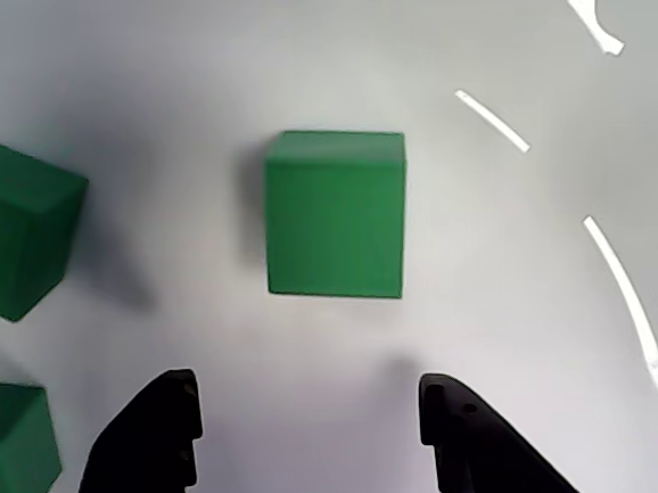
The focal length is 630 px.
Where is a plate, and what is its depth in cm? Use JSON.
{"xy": [498, 315], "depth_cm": 11.2}
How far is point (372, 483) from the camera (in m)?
0.125
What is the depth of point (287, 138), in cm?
9.6
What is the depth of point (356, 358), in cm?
11.6
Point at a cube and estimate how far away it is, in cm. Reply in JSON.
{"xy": [335, 212], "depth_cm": 8.7}
